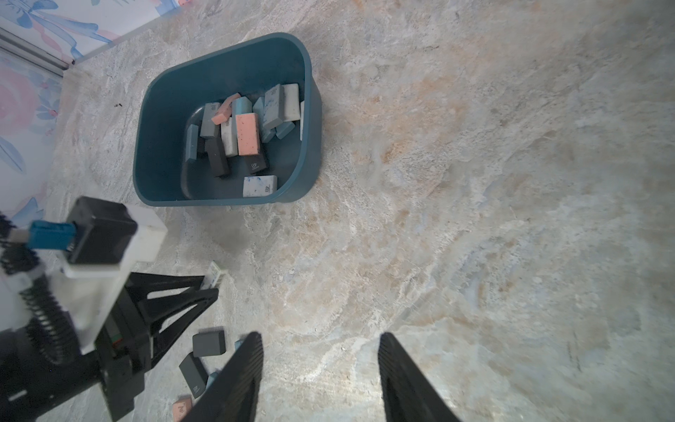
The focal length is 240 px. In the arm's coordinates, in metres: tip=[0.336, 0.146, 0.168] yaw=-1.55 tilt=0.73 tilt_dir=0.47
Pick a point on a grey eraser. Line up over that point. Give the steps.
Grey eraser: at (207, 341)
Where the gripper would land: (380, 294)
Gap right in the picture ≈ -0.212 m
Gap up in the picture ≈ -0.064 m
Picture right, in the arm's axes = (cos(yaw), sin(yaw)) = (cos(-1.55), sin(-1.55)) = (0.021, -1.000)
Picture up, in the arm's axes = (-sin(yaw), cos(yaw)) = (1.000, 0.021)
Move = gap right × picture right + gap up × picture up = -0.212 × (0.021, -1.000) + (-0.064) × (1.000, 0.021) = (-0.068, 0.211) m
Goal = tip + move = (0.336, 0.146) + (-0.068, 0.211) = (0.268, 0.357) m
Distance to move = √((-0.068)² + 0.211²) = 0.222 m
Lined up already (within 0.02 m)? 0.222 ≥ 0.02, so no
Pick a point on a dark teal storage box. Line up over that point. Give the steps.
Dark teal storage box: at (268, 60)
Where the gripper would land: (380, 294)
Gap right in the picture ≈ -0.107 m
Gap up in the picture ≈ 0.237 m
Picture right, in the arm's axes = (cos(yaw), sin(yaw)) = (cos(-1.55), sin(-1.55)) = (0.021, -1.000)
Picture up, in the arm's axes = (-sin(yaw), cos(yaw)) = (1.000, 0.021)
Move = gap right × picture right + gap up × picture up = -0.107 × (0.021, -1.000) + 0.237 × (1.000, 0.021) = (0.235, 0.112) m
Goal = tip + move = (0.336, 0.146) + (0.235, 0.112) = (0.571, 0.258) m
Distance to move = √(0.235² + 0.112²) = 0.260 m
Lined up already (within 0.02 m)? 0.260 ≥ 0.02, so no
